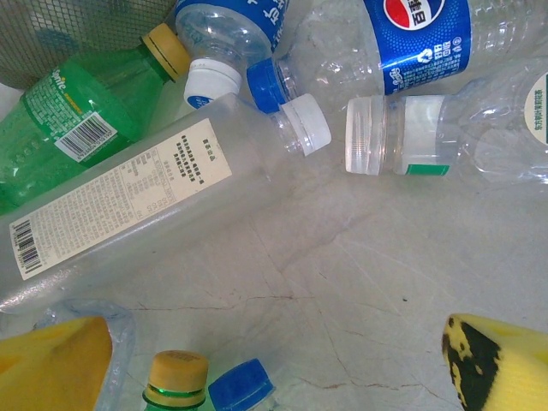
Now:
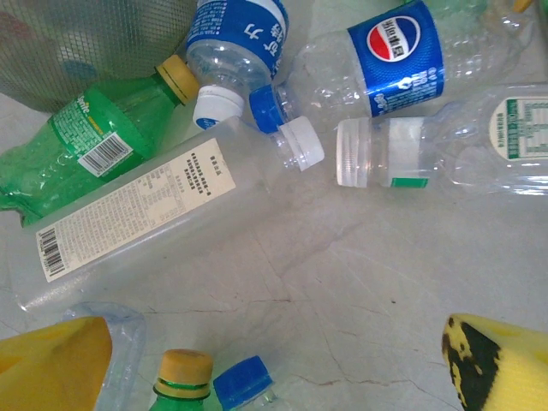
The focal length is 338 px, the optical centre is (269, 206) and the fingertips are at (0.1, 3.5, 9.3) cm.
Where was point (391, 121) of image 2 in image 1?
[408, 99]
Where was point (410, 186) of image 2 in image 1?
[427, 173]
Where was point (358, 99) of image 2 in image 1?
[370, 75]
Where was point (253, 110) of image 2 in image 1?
[251, 86]
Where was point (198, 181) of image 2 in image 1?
[189, 167]
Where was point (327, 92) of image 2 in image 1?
[336, 66]
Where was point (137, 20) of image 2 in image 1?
out of view
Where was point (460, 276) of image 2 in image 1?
[478, 273]
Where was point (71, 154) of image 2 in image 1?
[47, 136]
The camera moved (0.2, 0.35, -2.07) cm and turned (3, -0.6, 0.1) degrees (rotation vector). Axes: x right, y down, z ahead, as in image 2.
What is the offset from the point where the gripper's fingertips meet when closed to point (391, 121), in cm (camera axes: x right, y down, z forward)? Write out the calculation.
Match in image 1: (408, 99)
Lens distortion: small
Without the rotation = (408, 99) rotated by (-3, 0.6, -0.1) degrees = (410, 118)
Shift in x = 410 - 391 = 19 px
Pixels from centre = 410 - 269 = 141 px
Depth = (focal length · move right - pixels from centre · move ahead) / shift = (338 · 0.2 - 141 · (-2.07)) / 19 = (67.6 - (-291.87)) / 19 = 359.47 / 19 = 18.9 cm
Right of the camera = (x - centre x) · depth / focal length = (391 - 269) · 18.9 / 338 = 6.8 cm
Down from the camera = (y - centre y) · depth / focal length = (121 - 206) · 18.9 / 338 = -4.8 cm
Offset = (right, down, depth) - fingertips = (6.8, -4.8, 18.9) - (0.1, 3.5, 9.3) = (6.7, -8.3, 9.6) cm
Between the fingers? no
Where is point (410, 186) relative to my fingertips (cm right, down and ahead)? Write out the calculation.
Match in image 1: (427, 173)
Lens distortion: small
Without the rotation = (427, 173) rotated by (-3, 0.6, -0.1) degrees = (431, 190)
Shift in x = 431 - 410 = 21 px
Pixels from centre = 431 - 269 = 162 px
Depth = (focal length · move right - pixels from centre · move ahead) / shift = (338 · 0.2 - 162 · (-2.07)) / 21 = (67.6 - (-335.34)) / 21 = 402.94 / 21 = 19.2 cm
Right of the camera = (x - centre x) · depth / focal length = (410 - 269) · 19.2 / 338 = 8.0 cm
Down from the camera = (y - centre y) · depth / focal length = (186 - 206) · 19.2 / 338 = -1.1 cm
Offset = (right, down, depth) - fingertips = (8.0, -1.1, 19.2) - (0.1, 3.5, 9.3) = (7.9, -4.6, 9.9) cm
Between the fingers? no
